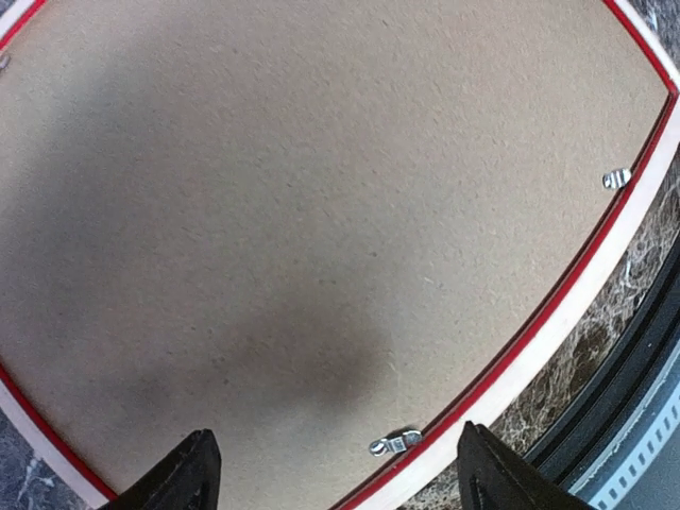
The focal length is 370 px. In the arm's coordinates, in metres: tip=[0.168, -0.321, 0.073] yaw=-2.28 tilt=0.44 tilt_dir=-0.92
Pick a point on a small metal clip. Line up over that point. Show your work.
Small metal clip: pixel (395, 443)
Spot straight below the gripper: (327, 392)
Error right in the image ≈ 0.028 m
Error up in the image ≈ -0.027 m
Image right, in the arm's axes = (cos(yaw), sin(yaw)) = (cos(-2.28), sin(-2.28)) = (-0.651, -0.759)
Image up, in the arm's axes = (-sin(yaw), cos(yaw)) = (0.759, -0.651)
Move = error right · image right + error up · image up = 0.028 · (-0.651, -0.759) + (-0.027) · (0.759, -0.651) = (-0.039, -0.004) m
New position = tip + move = (0.168, -0.321) + (-0.039, -0.004) = (0.129, -0.325) m
Length of the move = √((-0.039)² + (-0.004)²) = 0.039 m
Lined up before the move (within 0.02 m)? 0.039 ≥ 0.02, so no
